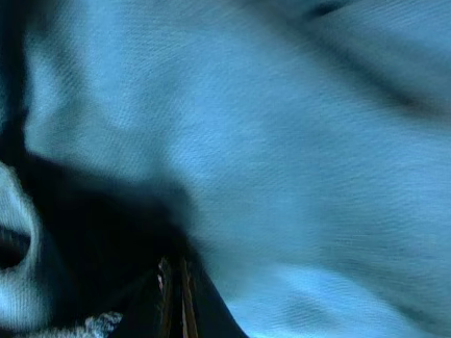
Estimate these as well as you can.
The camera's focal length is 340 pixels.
Prompt: whats the distance gripper tips -> the blue fabric at column 275, row 99
[centimeters] Number only.
Response: 5.8

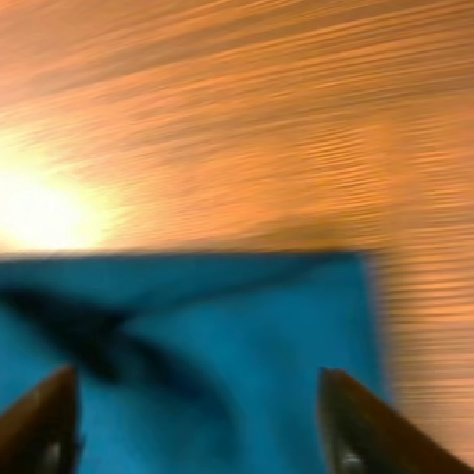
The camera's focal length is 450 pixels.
Prompt: whats the distance gripper tips -> the blue fabric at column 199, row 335
[centimeters] Number only.
Response: 12.8

